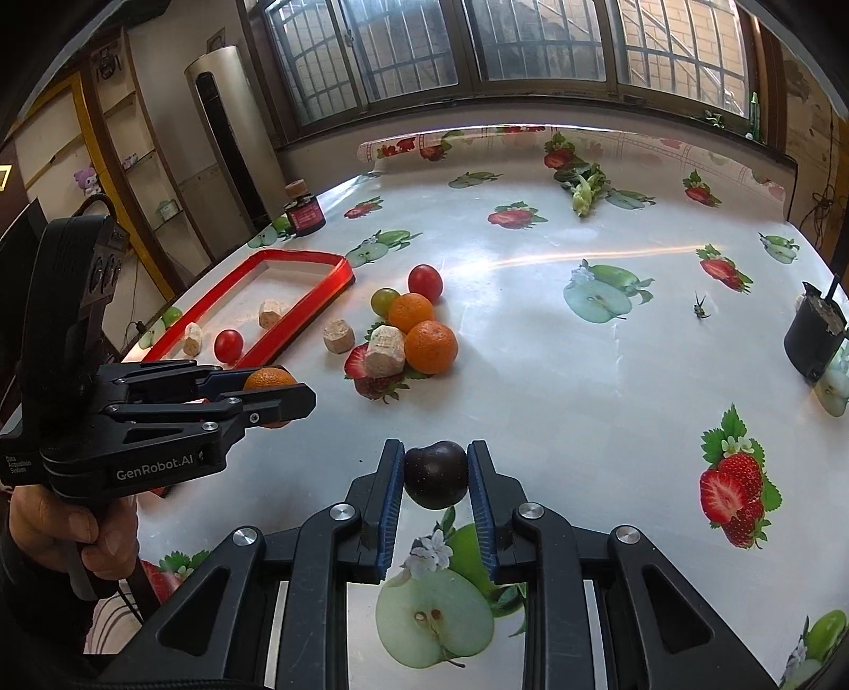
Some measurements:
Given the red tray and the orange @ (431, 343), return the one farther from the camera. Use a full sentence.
Of the red tray and the orange @ (431, 343), the camera is farther from the red tray.
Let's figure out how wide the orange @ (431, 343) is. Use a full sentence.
The width of the orange @ (431, 343) is 1.4 inches.
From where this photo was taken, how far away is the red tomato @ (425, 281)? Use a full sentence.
The distance from the camera to the red tomato @ (425, 281) is 10.3 inches.
